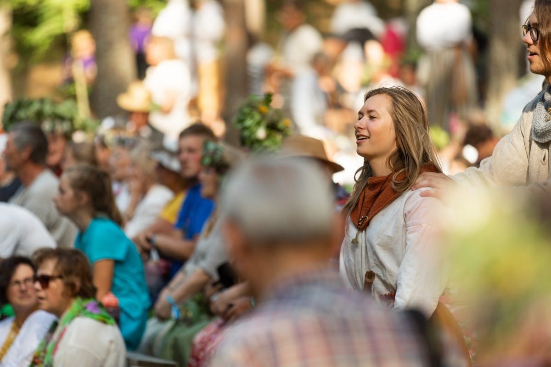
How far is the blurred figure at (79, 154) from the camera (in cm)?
1912.5
